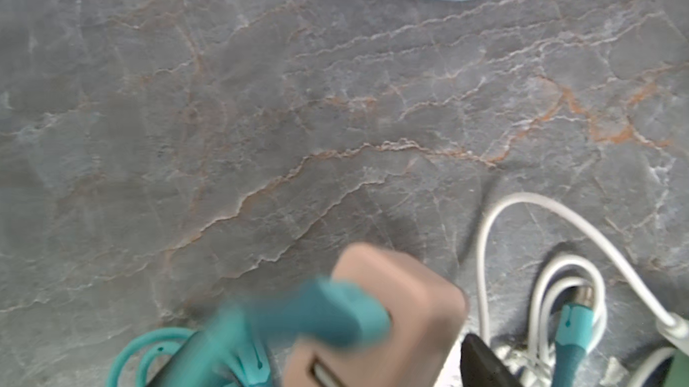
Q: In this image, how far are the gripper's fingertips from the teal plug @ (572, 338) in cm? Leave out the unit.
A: 8.7
